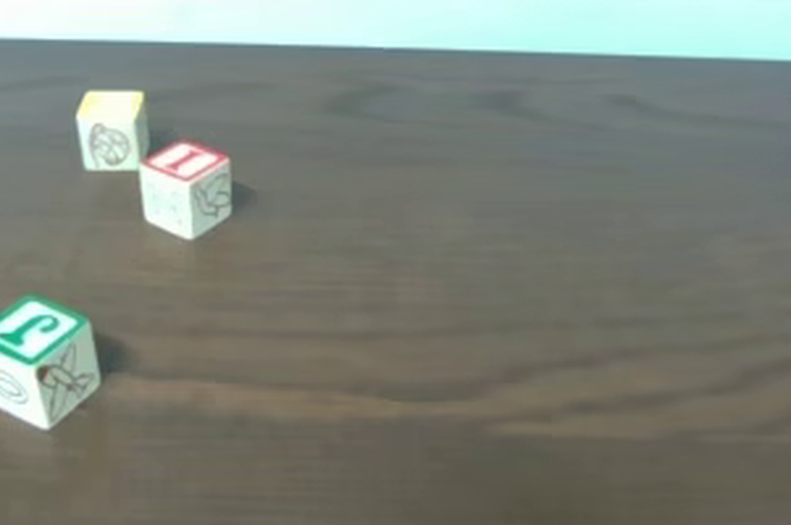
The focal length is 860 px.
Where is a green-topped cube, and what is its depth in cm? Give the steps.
Location: (35, 363)
Edge pixels: (6, 313), (72, 411)
Apparent size = √((72 − 6)² + (411 − 313)²) = 118 px
Real size ≈ 4.1 cm
Depth = focal length × real size / apparent size = 860 × 4.1 / 118 = 29.9 cm
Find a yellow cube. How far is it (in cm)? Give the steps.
Location: (111, 129)
Edge pixels: (111, 90), (111, 169)
Apparent size = 169 − 90 = 79 px
Real size ≈ 3.9 cm
Depth = focal length × real size / apparent size = 860 × 3.9 / 79 = 42.5 cm
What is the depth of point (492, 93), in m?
0.508
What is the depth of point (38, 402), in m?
0.289
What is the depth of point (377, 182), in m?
0.427
